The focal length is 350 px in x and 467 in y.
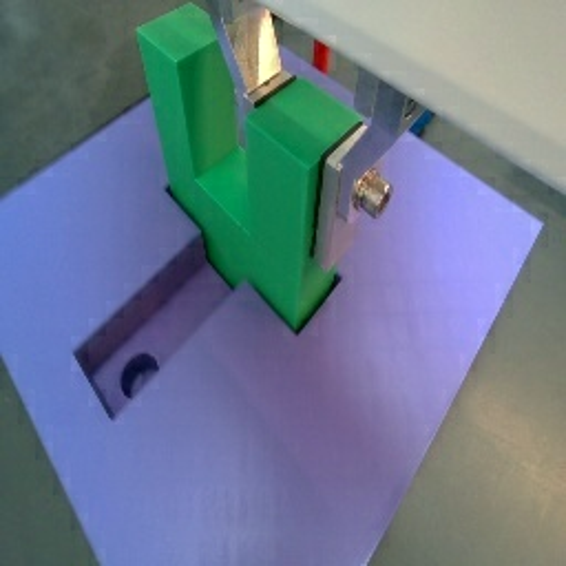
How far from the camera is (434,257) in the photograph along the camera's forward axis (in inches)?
6.96

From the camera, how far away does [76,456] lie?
13.5 centimetres

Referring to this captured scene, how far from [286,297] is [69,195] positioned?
5.36 inches

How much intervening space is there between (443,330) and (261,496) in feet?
0.320

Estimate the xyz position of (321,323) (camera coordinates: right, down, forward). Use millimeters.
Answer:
(21, 13, 161)

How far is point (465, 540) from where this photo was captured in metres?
0.168

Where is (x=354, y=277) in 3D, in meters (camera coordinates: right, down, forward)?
(0.039, -0.003, 0.172)

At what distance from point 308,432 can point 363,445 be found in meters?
0.022

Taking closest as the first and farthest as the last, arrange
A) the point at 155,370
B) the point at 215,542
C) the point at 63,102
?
1. the point at 215,542
2. the point at 155,370
3. the point at 63,102

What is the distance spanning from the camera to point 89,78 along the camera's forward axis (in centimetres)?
29.1

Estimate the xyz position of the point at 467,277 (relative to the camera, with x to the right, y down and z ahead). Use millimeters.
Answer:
(95, -3, 171)

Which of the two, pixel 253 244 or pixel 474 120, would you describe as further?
pixel 253 244

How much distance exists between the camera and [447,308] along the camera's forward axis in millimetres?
164

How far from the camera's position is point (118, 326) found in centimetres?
16.9

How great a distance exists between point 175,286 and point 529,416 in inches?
8.11

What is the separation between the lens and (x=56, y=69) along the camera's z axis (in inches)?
10.96

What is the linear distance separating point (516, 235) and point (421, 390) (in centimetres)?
9.2

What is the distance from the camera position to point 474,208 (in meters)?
0.191

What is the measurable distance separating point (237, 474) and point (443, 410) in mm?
86

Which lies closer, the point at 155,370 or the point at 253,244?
the point at 253,244

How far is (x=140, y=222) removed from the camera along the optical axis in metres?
0.188

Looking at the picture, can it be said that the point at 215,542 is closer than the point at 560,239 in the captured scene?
Yes

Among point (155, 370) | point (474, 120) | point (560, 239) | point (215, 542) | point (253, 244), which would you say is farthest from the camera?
point (560, 239)
